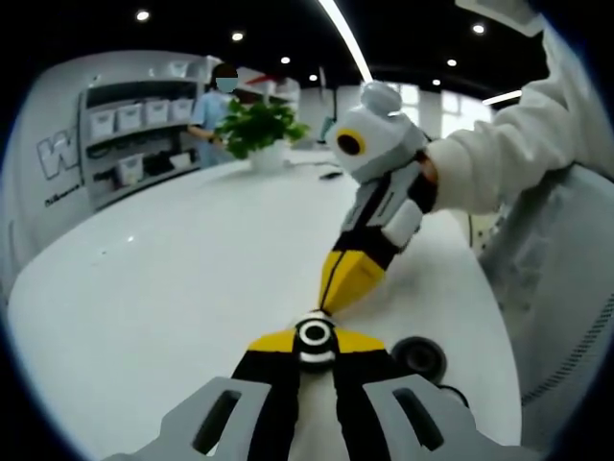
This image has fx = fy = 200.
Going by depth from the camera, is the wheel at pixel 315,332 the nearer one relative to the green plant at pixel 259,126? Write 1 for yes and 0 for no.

1

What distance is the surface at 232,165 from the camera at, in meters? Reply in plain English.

Seen from the camera, the surface at 232,165 lies at a depth of 1.075m.

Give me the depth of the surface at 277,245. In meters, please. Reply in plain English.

The camera sees the surface at 277,245 at a depth of 0.262m.

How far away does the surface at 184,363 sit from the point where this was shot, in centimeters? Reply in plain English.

From the viewpoint of this photo, the surface at 184,363 is 10.8cm away.

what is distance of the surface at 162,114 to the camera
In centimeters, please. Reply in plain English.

In this image, the depth of the surface at 162,114 is roughly 136.8cm.

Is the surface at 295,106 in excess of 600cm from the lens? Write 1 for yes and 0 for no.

0

